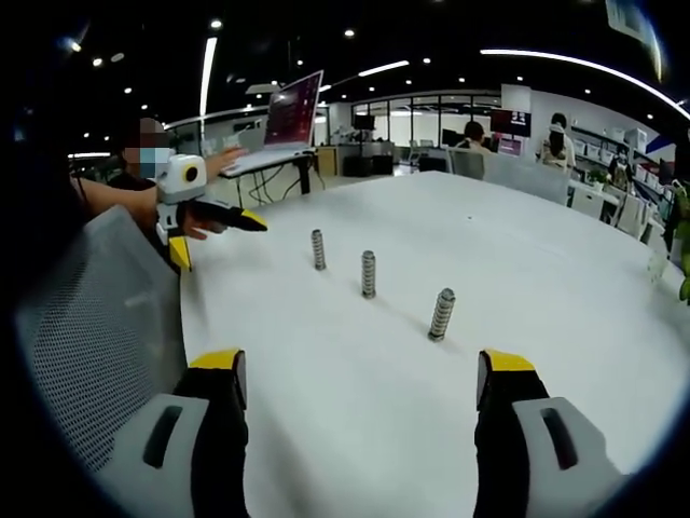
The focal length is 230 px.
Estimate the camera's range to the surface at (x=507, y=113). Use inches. 89.9 inches
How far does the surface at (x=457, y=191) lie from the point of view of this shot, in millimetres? 752 millimetres
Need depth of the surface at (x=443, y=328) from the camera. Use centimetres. 19.8 centimetres
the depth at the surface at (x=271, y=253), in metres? 0.384 metres
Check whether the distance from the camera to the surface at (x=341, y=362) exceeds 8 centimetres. yes
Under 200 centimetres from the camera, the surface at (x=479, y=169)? yes
